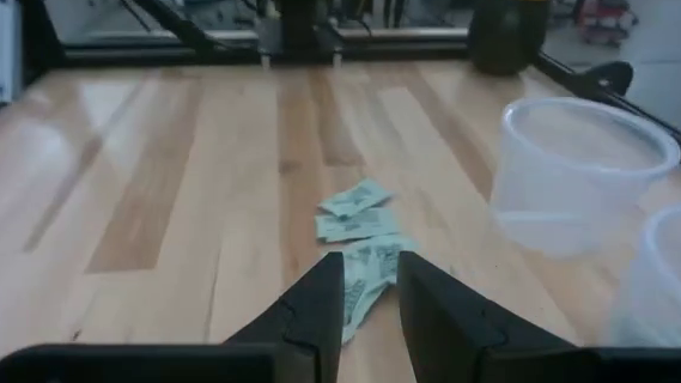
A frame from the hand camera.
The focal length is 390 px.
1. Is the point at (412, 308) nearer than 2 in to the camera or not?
no
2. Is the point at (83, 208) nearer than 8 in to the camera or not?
no
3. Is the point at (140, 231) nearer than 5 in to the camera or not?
no
